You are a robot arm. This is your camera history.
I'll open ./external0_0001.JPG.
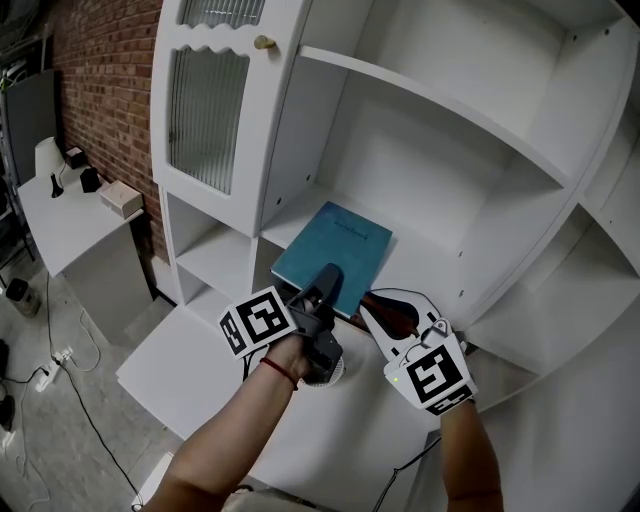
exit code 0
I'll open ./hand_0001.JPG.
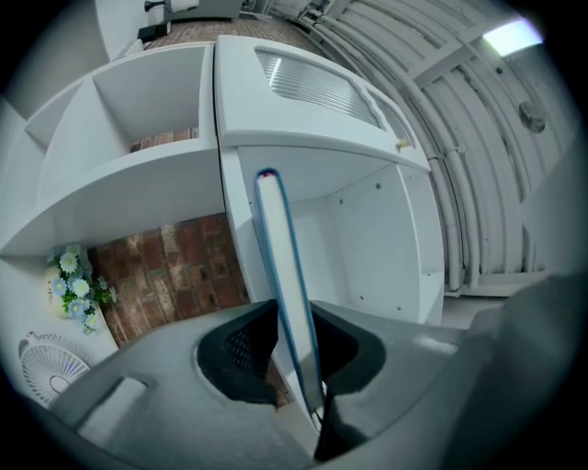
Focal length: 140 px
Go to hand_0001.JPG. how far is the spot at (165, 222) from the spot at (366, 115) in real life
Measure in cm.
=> 46.6 cm
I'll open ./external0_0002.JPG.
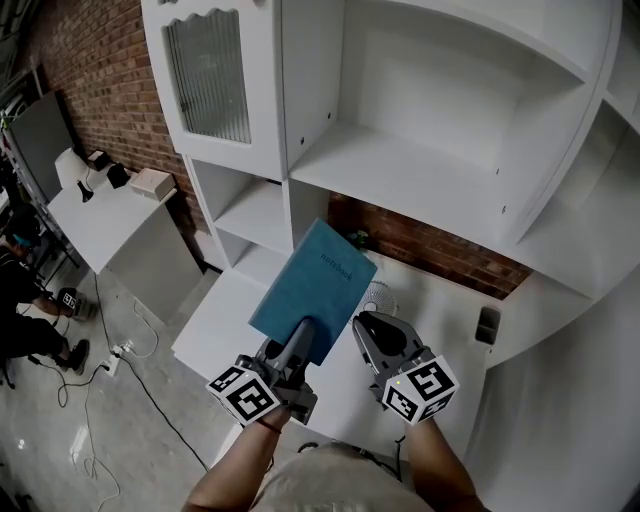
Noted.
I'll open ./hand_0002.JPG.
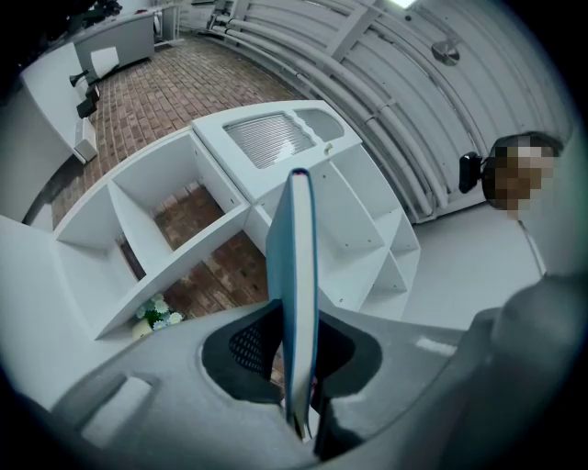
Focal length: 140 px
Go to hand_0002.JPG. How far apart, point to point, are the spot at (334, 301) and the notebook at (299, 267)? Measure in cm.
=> 32.3 cm
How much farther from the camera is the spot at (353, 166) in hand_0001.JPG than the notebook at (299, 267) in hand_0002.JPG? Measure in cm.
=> 14.7 cm
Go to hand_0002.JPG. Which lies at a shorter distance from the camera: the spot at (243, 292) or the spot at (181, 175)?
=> the spot at (181, 175)
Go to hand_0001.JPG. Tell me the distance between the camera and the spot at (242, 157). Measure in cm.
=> 12.4 cm
